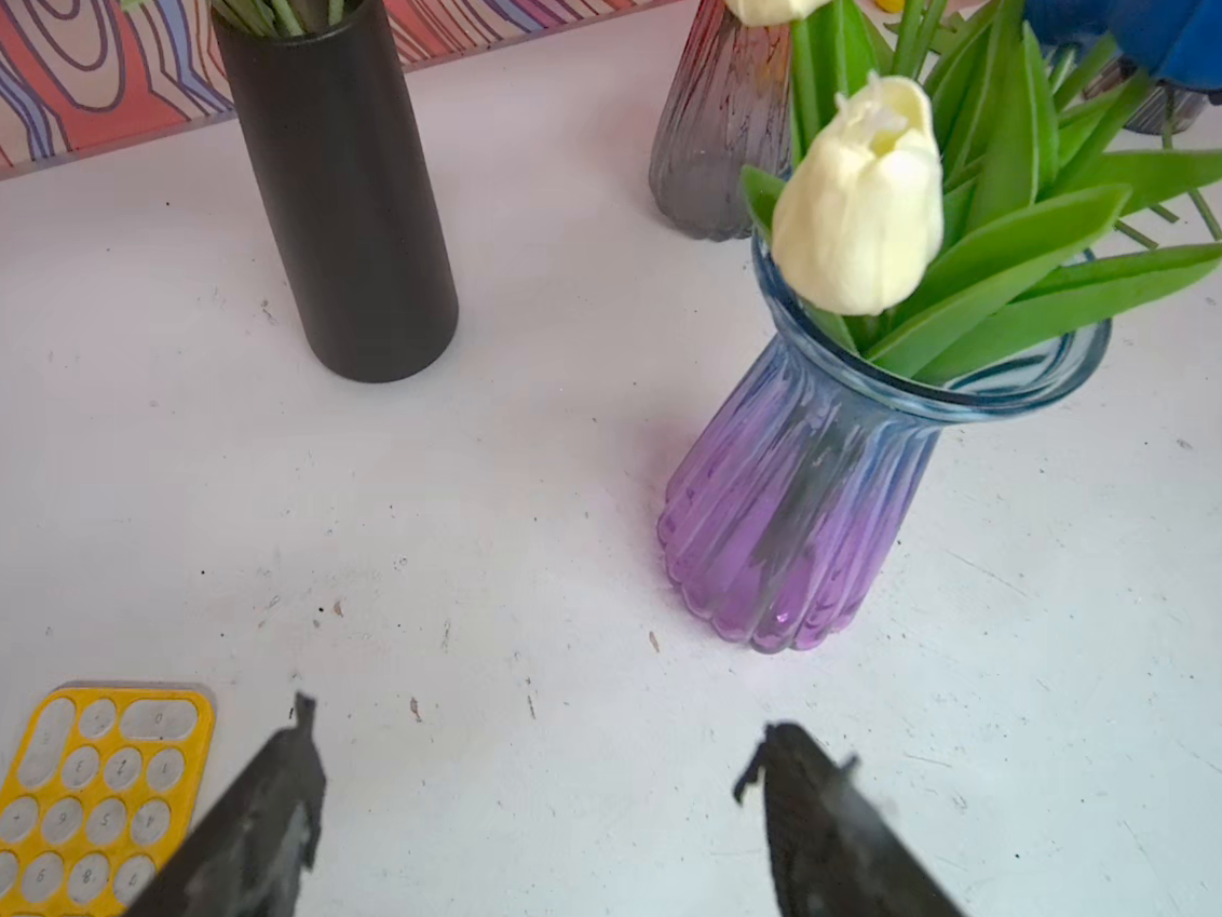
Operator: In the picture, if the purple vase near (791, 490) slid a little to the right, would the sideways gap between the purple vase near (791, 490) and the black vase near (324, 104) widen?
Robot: yes
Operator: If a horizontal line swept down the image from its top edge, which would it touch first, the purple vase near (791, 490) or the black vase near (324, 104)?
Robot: the black vase
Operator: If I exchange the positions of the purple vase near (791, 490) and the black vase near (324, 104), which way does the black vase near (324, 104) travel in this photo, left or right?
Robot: right
